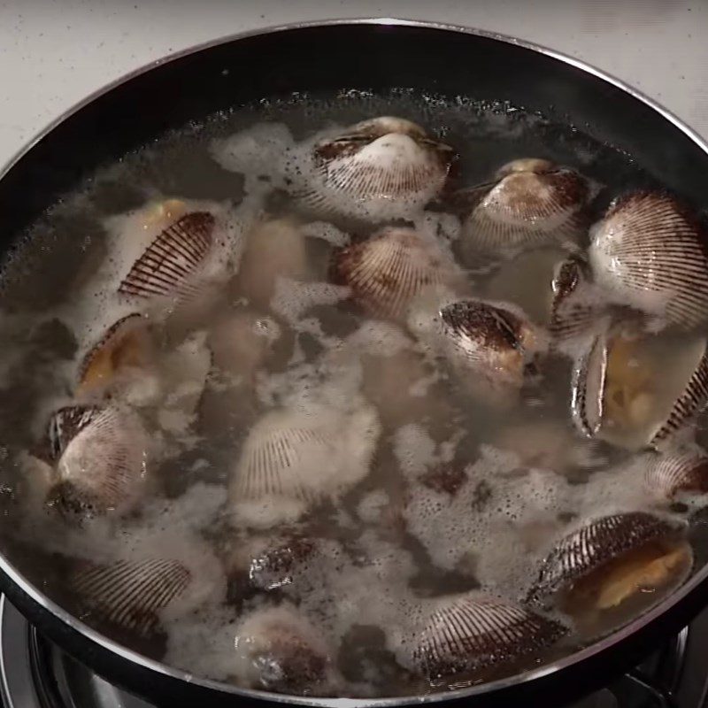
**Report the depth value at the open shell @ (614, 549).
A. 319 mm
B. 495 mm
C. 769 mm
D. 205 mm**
B. 495 mm

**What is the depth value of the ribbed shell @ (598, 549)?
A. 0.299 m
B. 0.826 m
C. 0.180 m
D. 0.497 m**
D. 0.497 m

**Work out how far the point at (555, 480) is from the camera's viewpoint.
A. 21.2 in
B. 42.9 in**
A. 21.2 in

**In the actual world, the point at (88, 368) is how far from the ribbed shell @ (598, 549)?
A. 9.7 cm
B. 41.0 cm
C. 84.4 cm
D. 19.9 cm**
D. 19.9 cm

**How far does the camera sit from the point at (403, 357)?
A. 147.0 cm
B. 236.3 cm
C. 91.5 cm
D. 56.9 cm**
D. 56.9 cm

